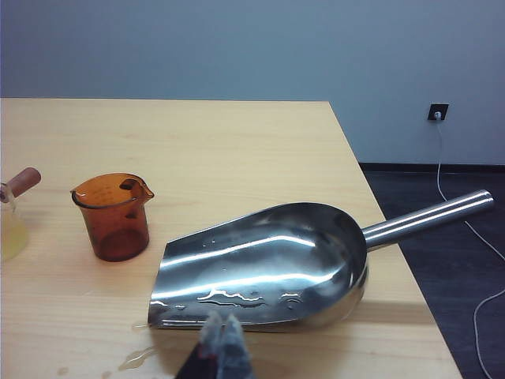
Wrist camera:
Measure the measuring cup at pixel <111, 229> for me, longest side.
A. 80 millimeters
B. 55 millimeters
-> A.
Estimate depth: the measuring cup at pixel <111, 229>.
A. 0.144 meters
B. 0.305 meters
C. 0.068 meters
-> B.
